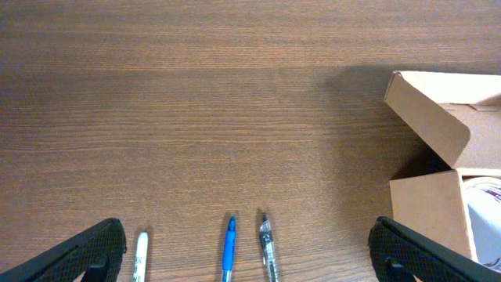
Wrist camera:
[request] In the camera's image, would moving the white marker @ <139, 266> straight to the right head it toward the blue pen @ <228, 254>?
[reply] yes
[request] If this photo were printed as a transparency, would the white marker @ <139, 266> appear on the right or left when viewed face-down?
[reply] right
